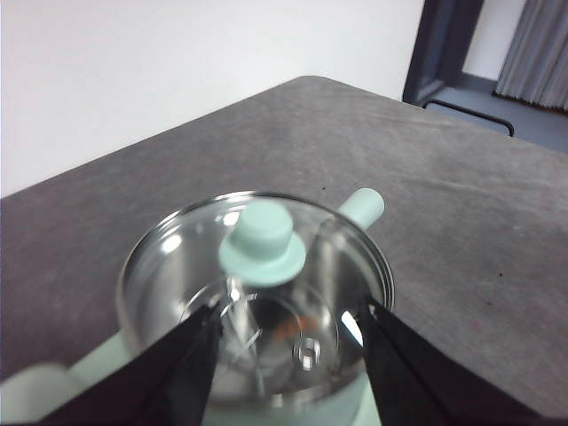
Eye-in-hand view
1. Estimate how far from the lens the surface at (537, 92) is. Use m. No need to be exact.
2.78 m
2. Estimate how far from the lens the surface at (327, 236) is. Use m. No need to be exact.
0.28 m
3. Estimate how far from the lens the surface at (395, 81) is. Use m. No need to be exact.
1.33 m
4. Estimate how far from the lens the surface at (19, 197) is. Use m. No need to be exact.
0.51 m
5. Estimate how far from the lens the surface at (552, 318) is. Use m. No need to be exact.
0.41 m
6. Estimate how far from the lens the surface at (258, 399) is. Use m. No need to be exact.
0.19 m
